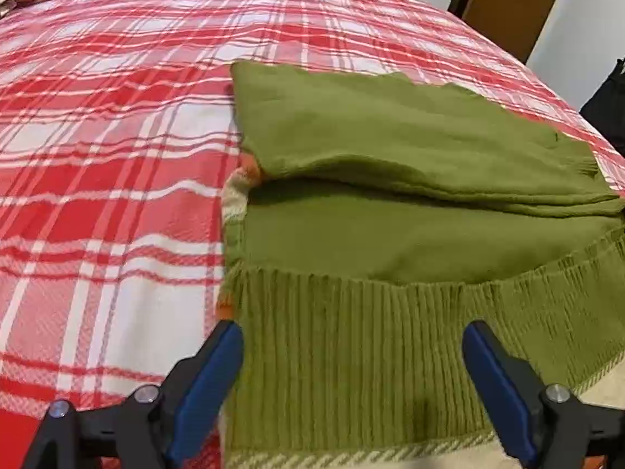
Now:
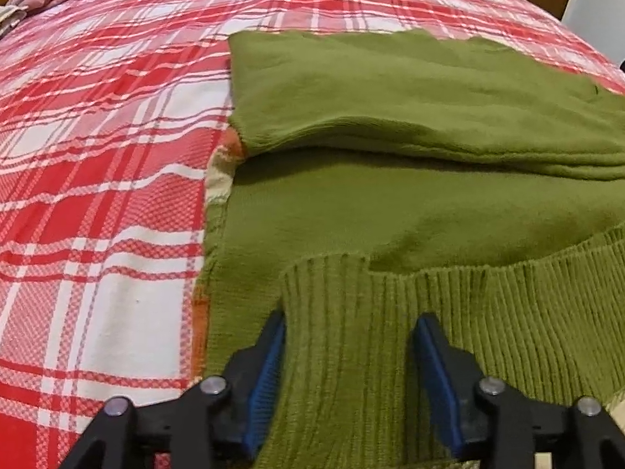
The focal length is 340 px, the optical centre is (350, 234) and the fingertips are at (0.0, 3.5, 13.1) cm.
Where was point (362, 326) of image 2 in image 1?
[365, 327]
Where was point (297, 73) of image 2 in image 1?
[297, 108]
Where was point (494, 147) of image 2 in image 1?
[467, 187]
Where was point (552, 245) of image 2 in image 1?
[514, 269]
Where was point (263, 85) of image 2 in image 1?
[267, 117]
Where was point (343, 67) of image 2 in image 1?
[337, 107]
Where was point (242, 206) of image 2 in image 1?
[257, 224]
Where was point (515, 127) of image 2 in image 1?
[484, 171]
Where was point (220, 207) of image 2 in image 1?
[239, 224]
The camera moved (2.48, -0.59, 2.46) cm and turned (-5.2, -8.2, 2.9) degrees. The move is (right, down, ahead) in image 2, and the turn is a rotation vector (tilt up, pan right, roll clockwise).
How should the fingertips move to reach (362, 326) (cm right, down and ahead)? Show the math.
In image 1: (365, 327)
Lens distortion: small
With the camera's turn undone = (365, 327) rotated by (5.2, 8.2, -2.9) degrees = (418, 294)
Disparity in x = 418 - 362 = 56 px
Pixels from centre = 418 - 350 = 68 px
Depth = (focal length × move right - pixels from centre × move ahead) / disparity = (340 × 2.48 - 68 × 2.46) / 56 = (843.2 - 167.28) / 56 = 675.92 / 56 = 12.1 cm
Right of the camera = (x - centre x) × depth / focal length = (362 - 350) × 12.1 / 340 = 0.4 cm
Down from the camera = (y - centre y) × depth / focal length = (326 - 234) × 12.1 / 340 = 3.3 cm
Offset = (right, down, depth) - fingertips = (0.4, 3.3, 12.1) - (0.0, 3.5, 13.1) = (0.4, -0.2, -1.0) cm
Between the fingers? yes
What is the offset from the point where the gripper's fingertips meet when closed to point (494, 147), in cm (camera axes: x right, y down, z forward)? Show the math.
In image 1: (467, 187)
Lens distortion: too large to triangulate
Estimated depth ≈ 17.7 cm
Right of the camera ≈ 8.2 cm
Down from the camera ≈ -5.0 cm
Offset = (right, down, depth) - fingertips = (8.2, -5.0, 17.7) - (0.0, 3.5, 13.1) = (8.2, -8.5, 4.6) cm
Between the fingers? no
